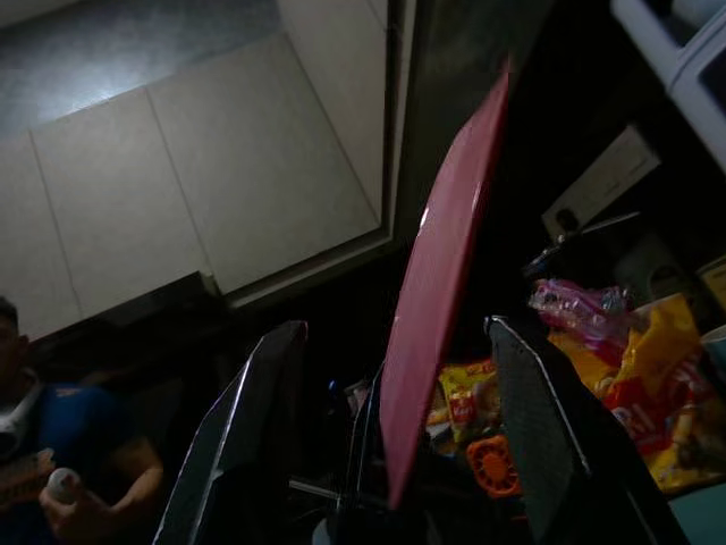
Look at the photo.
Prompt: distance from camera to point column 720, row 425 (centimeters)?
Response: 38.5 cm.

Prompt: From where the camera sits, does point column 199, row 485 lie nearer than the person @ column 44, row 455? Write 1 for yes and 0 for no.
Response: 1

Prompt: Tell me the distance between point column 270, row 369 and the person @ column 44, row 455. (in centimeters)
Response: 105.3 cm.

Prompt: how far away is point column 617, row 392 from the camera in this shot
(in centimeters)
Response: 41.8 cm.

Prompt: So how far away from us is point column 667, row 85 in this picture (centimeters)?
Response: 39.9 cm.

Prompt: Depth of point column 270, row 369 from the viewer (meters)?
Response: 0.084 m.

